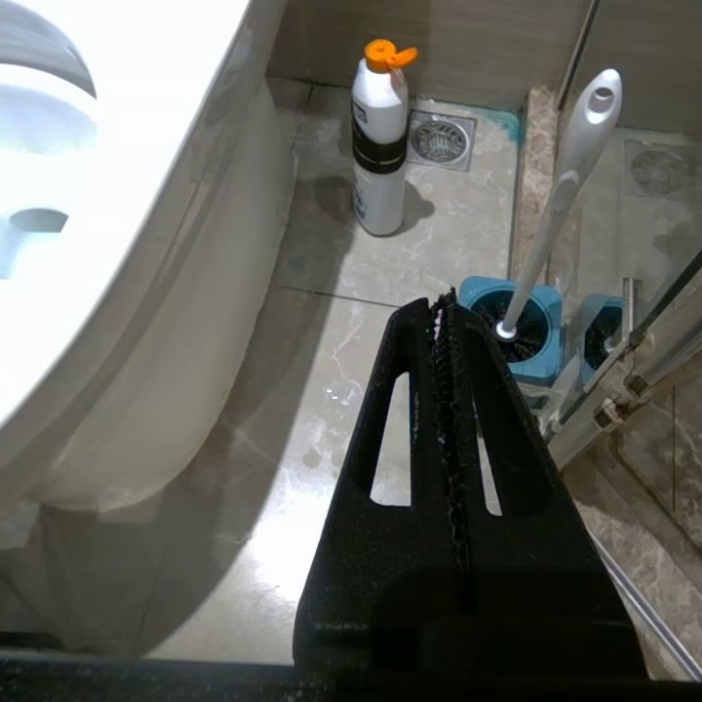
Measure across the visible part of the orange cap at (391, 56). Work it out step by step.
Actual size: about 5.6 cm
Opposite edges: (365, 56), (417, 56)
Size in pixels = 417 - 365 = 52 px
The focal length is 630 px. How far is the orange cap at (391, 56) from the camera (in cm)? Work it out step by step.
Distance from the camera = focal length * actual size / size in pixels = 630 * 5.6 / 52 = 67.8 cm
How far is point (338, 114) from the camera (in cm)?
96.2
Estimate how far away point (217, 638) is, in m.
0.66
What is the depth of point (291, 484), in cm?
72.5
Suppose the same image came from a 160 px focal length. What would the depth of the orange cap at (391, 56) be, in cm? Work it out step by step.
Distance from the camera = focal length * actual size / size in pixels = 160 * 5.6 / 52 = 17.2 cm
